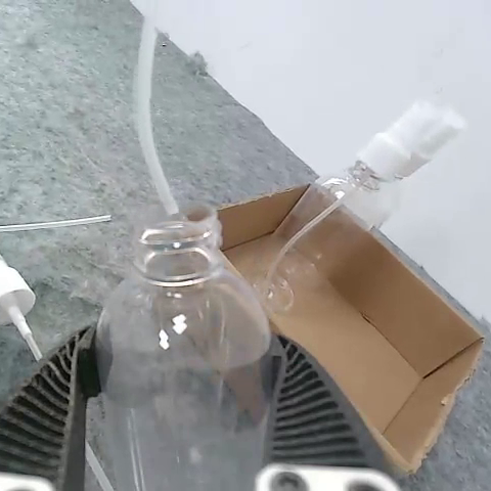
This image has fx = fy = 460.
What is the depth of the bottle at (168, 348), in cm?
11.5
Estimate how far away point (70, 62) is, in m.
0.41
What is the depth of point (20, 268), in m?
0.24
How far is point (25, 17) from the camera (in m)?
0.43
